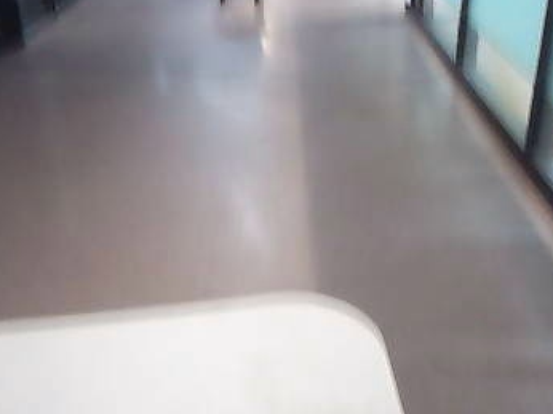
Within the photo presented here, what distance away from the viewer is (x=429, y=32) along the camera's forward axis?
3.918 metres

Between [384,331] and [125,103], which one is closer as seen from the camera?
[384,331]

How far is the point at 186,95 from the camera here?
3.107m

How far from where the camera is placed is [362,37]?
12.829ft

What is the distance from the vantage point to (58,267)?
1876 mm

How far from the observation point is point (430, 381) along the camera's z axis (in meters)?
1.472

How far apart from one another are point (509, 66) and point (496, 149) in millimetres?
319

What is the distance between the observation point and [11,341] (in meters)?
0.389

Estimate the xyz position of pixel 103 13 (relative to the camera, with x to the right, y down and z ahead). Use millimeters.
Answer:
(-1078, -1200, 4542)

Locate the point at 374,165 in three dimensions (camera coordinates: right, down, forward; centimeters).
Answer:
(32.9, -13.9, 245.0)

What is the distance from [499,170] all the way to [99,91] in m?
1.710

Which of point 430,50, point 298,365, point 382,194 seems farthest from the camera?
point 430,50

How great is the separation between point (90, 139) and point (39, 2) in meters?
2.109

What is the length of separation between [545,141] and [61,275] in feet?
5.119

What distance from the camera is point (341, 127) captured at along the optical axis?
2750 mm

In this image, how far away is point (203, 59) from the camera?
3.581 metres

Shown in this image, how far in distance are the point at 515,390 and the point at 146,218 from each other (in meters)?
1.138

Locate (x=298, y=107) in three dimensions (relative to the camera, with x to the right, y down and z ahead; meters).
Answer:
(0.086, -0.399, 2.950)

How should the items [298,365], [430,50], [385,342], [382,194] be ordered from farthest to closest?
[430,50] > [382,194] > [385,342] > [298,365]

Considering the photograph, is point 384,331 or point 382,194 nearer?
point 384,331

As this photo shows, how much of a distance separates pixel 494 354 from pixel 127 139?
1.612 metres

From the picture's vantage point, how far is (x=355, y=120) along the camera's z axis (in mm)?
2816

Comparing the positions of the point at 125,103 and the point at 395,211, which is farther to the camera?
the point at 125,103
